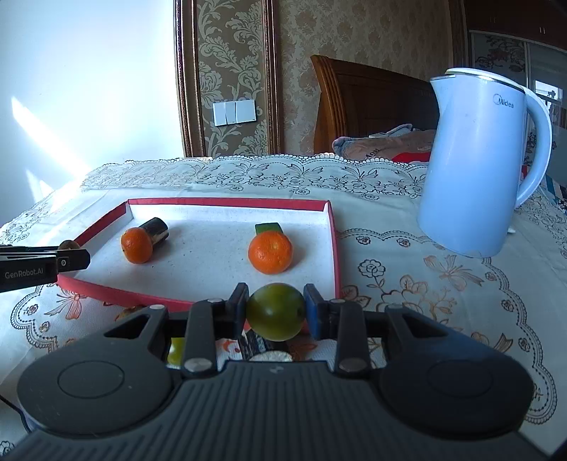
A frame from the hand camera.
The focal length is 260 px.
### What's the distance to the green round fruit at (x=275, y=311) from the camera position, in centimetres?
Along the camera's viewing axis, the green round fruit at (x=275, y=311) is 11.8 centimetres out.

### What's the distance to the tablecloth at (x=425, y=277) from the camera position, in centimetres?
Along the camera's viewing axis, the tablecloth at (x=425, y=277) is 24.8 centimetres out.

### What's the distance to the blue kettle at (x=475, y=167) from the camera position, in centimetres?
Along the camera's viewing axis, the blue kettle at (x=475, y=167) is 24.1 centimetres out.

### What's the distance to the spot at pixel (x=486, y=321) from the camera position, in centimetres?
Along the camera's viewing axis, the spot at pixel (x=486, y=321) is 18.0 centimetres out.

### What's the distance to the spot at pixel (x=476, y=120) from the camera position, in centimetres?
Along the camera's viewing axis, the spot at pixel (x=476, y=120) is 22.1 centimetres out.

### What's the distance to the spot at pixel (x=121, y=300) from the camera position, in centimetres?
Along the camera's viewing axis, the spot at pixel (x=121, y=300) is 21.2 centimetres out.

